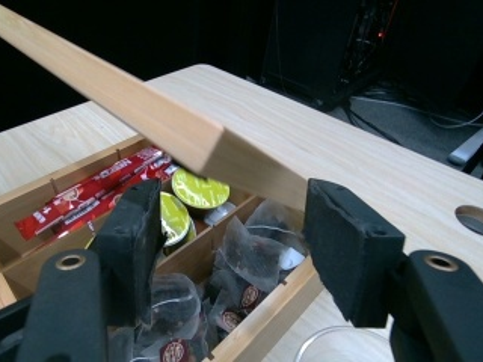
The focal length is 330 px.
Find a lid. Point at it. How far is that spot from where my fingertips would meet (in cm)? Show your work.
Where the fingertips would meet: at (230, 199), depth ~ 11.2 cm
Lid: at (201, 192), depth ~ 28.9 cm
Forward = object depth - fingertip depth = 28.9 - 11.2 = 17.7 cm
Right of the fingertips ~ -1.2 cm
Down from the fingertips ~ 0.4 cm
Distance = sqrt(forward**2 + right**2 + down**2) = sqrt(17.7**2 + (-1.2)**2 + 0.4**2) = 17.7 cm
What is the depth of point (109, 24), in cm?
102.4
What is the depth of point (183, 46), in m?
1.289
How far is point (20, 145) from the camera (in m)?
0.462
